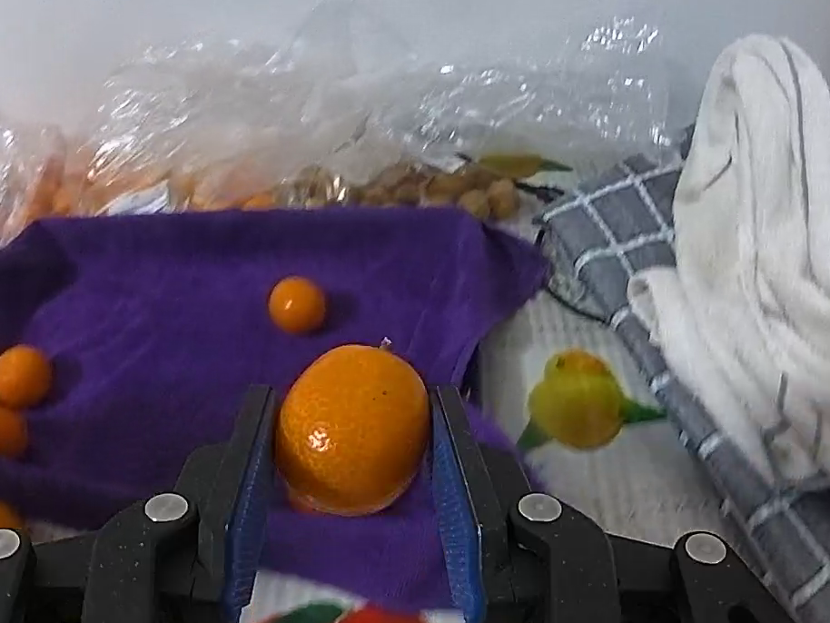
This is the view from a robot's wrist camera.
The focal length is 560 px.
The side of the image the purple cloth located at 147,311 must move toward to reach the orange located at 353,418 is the right.
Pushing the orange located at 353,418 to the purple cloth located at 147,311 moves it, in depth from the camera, farther
